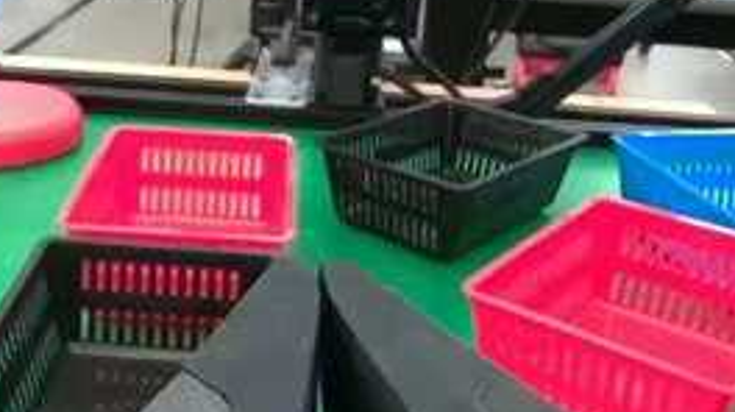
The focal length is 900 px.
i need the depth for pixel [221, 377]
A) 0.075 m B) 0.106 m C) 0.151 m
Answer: A
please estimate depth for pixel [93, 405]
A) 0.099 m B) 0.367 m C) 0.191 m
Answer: B
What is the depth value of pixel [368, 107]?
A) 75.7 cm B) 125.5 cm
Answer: A
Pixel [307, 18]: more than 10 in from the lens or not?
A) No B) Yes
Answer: B
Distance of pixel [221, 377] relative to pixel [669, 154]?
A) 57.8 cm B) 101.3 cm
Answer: A
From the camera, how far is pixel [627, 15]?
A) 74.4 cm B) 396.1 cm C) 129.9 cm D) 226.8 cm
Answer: A
